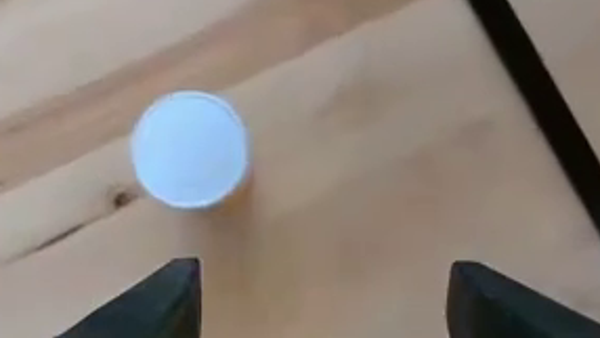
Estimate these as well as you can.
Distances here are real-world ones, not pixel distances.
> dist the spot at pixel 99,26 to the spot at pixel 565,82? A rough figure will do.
6 in
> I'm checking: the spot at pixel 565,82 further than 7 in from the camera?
Yes
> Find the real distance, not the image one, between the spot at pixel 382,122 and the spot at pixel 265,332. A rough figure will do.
3 in
